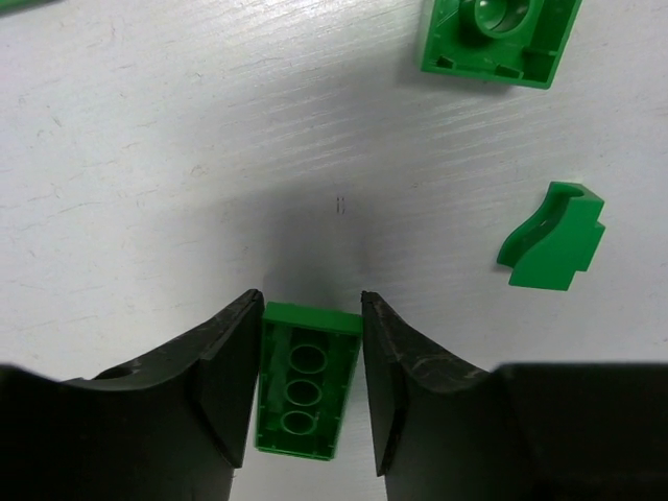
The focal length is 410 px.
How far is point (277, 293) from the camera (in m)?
0.16
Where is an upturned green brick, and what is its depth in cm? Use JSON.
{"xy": [499, 37], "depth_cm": 9.4}
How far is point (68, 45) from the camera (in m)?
0.12
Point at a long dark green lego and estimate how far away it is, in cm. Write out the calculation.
Pixel: (303, 381)
Opposite edges: (259, 375), (348, 388)
Apparent size = sqrt((348 - 259)^2 + (388 - 375)^2) = 90 px
True size: about 3.1 cm
Distance from the camera = focal length * true size / apparent size = 410 * 3.1 / 90 = 14.1 cm
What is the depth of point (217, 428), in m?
0.09
